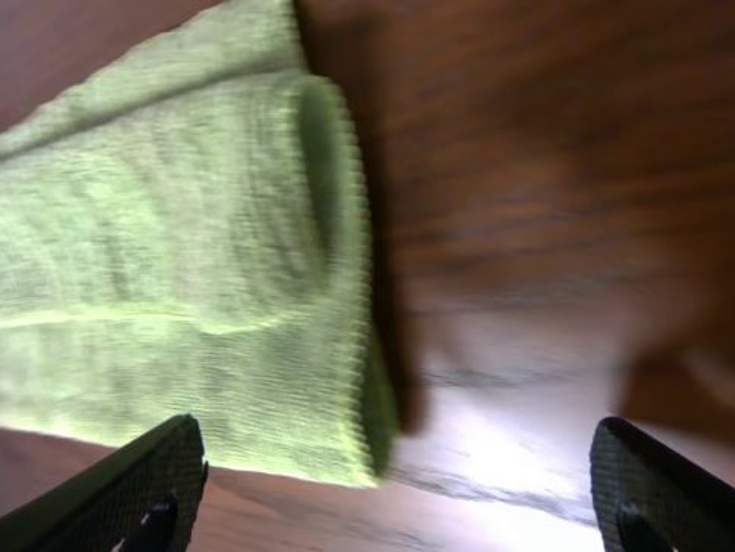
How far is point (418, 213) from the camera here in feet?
0.38

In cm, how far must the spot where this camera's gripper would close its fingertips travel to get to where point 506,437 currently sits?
3.5

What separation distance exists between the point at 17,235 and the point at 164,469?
0.15m

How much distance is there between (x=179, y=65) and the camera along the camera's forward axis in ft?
0.48

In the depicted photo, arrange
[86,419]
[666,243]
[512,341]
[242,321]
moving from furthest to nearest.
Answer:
1. [86,419]
2. [242,321]
3. [512,341]
4. [666,243]

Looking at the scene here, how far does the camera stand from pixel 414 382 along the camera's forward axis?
0.414 ft

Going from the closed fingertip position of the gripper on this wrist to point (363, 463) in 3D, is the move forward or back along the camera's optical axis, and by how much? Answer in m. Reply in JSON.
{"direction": "forward", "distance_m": 0.021}

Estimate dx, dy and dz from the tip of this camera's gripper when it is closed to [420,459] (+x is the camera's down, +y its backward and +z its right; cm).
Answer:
(1.4, -3.5, 0.9)

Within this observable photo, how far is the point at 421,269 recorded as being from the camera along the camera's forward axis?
4.67 inches

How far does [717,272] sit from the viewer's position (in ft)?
0.28

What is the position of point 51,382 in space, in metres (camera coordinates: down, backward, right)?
(0.043, -0.208, -0.128)

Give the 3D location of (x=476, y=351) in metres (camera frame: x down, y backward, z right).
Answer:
(0.018, -0.115, 0.026)

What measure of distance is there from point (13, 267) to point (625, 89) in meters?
0.22

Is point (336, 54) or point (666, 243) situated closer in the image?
point (666, 243)

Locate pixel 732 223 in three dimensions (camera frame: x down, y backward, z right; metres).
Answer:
(-0.009, -0.084, 0.064)

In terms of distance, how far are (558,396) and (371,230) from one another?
0.06 meters

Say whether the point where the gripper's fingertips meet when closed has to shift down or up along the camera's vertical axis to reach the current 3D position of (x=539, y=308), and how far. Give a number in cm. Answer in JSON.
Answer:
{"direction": "up", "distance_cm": 2.7}

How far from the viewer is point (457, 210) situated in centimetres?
11.1

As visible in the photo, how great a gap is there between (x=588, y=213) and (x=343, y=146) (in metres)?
0.06

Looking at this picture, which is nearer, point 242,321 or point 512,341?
point 512,341

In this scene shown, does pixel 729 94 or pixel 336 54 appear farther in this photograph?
pixel 336 54

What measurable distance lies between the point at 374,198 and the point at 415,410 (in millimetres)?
55

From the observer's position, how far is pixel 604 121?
0.300ft

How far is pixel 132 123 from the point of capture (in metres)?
0.14

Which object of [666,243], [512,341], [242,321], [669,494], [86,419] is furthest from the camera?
[86,419]

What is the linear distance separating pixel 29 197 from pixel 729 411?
208mm

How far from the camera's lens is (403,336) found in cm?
12.5
